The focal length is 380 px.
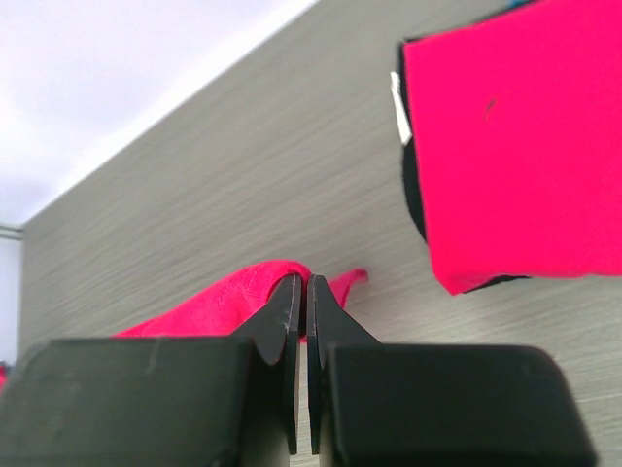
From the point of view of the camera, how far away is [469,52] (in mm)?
291

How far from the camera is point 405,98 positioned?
345 mm

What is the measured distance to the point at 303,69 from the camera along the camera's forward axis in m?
0.515

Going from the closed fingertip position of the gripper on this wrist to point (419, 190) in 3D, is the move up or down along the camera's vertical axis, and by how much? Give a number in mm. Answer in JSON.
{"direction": "up", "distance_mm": 57}

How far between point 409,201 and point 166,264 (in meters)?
0.392

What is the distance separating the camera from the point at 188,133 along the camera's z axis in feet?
2.024

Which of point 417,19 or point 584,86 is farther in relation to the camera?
point 417,19

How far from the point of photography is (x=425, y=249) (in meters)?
0.385

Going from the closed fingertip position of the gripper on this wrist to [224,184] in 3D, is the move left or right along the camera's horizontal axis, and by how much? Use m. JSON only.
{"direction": "left", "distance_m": 0.124}

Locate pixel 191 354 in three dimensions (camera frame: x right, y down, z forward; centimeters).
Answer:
(-1.1, 1.1, 3.4)

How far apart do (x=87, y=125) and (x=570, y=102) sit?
27.84 inches

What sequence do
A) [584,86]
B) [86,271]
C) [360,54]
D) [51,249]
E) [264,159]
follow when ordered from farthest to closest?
[51,249]
[86,271]
[264,159]
[360,54]
[584,86]

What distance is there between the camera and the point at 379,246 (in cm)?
41.1

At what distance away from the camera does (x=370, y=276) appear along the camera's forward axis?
41.0cm

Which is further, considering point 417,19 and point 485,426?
point 417,19

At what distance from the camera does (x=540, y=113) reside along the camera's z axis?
263 mm

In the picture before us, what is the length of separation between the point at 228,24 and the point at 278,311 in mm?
565

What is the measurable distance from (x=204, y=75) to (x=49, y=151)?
1.111ft

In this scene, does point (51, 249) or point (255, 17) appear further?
point (51, 249)

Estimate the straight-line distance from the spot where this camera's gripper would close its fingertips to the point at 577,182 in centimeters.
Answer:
20.7

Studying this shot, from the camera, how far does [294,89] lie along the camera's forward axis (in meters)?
0.517

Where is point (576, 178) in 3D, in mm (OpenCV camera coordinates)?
(173, -36, 247)

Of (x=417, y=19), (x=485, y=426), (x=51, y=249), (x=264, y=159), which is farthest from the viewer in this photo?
(x=51, y=249)

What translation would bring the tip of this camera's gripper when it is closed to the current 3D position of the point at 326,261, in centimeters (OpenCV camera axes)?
(1.9, 1.5, 29.3)

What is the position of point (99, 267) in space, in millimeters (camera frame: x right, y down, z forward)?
(-382, 61, 678)

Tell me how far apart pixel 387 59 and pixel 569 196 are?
28.4 cm

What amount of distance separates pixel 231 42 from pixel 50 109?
319 millimetres
